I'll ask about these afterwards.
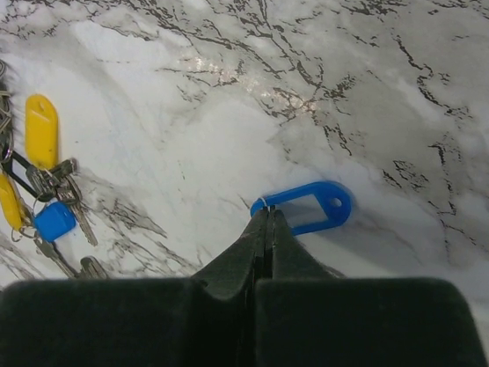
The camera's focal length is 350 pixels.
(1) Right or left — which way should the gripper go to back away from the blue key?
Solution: right
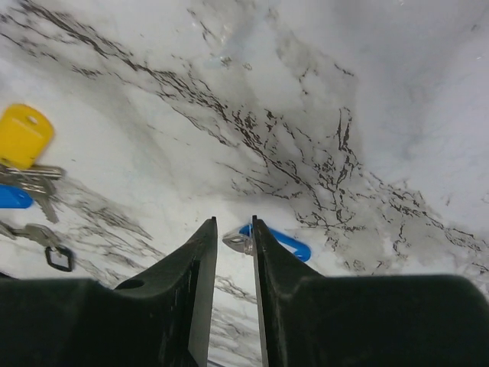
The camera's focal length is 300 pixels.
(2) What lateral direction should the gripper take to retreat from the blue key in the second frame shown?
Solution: right
